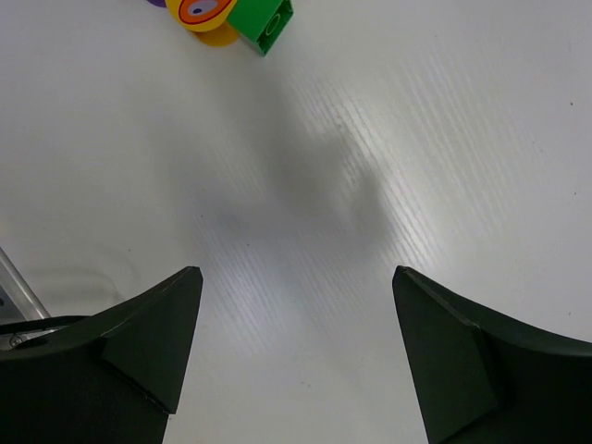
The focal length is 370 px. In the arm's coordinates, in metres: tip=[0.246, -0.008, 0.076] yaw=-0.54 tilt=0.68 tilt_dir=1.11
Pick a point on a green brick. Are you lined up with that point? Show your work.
Green brick: pixel (260, 18)
Spot straight below the gripper: (306, 234)
Error right in the image ≈ -0.021 m
Error up in the image ≈ 0.121 m
Image right, in the arm's axes = (cos(yaw), sin(yaw)) = (cos(-0.54), sin(-0.54)) = (0.858, -0.514)
Image up, in the arm's axes = (-sin(yaw), cos(yaw)) = (0.514, 0.858)
Move = error right * image right + error up * image up = -0.021 * (0.858, -0.514) + 0.121 * (0.514, 0.858) = (0.044, 0.115) m
Target = tip + move = (0.246, -0.008) + (0.044, 0.115) = (0.290, 0.107) m
Distance to move = sqrt(0.044^2 + 0.115^2) = 0.123 m
Lined up (within 0.02 m)? 0.123 >= 0.02, so no
